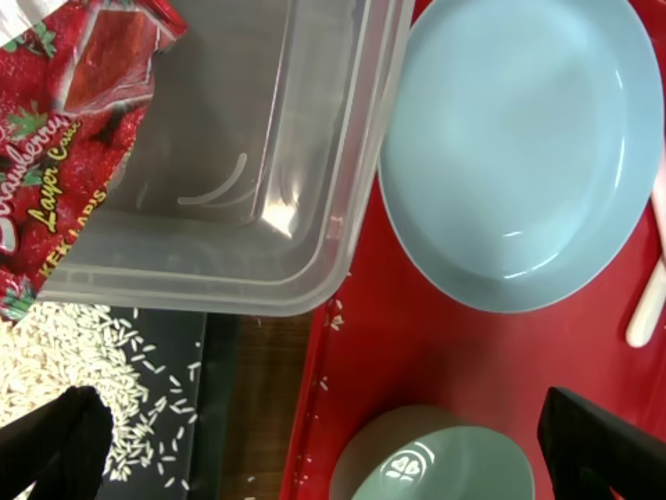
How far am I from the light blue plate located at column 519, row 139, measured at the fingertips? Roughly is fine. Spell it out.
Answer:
two hundred twenty millimetres
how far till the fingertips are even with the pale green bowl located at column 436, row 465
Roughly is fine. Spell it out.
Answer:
one hundred twenty-six millimetres
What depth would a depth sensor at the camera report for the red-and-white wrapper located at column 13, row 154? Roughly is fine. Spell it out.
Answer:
one hundred fifteen millimetres
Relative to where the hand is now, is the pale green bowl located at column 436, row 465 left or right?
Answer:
right
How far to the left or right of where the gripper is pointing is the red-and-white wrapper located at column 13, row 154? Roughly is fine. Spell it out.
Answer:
eighty millimetres to the left
